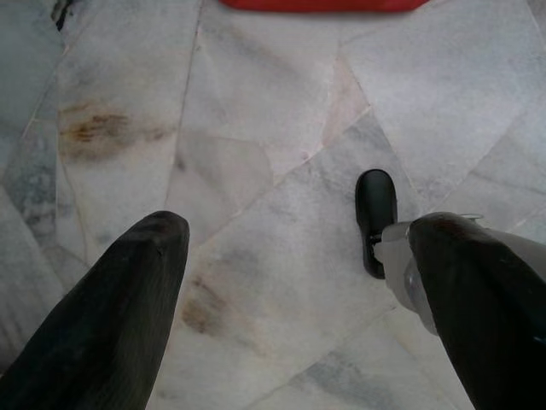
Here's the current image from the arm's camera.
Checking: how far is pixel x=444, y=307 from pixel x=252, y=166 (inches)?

around 22.8 inches

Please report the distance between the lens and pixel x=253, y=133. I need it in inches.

around 25.1 inches

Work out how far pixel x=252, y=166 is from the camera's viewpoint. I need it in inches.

around 25.3 inches

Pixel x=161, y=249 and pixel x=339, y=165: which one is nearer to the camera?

pixel x=161, y=249

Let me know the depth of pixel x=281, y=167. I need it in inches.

around 25.1 inches

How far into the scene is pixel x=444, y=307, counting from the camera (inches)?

around 3.1 inches

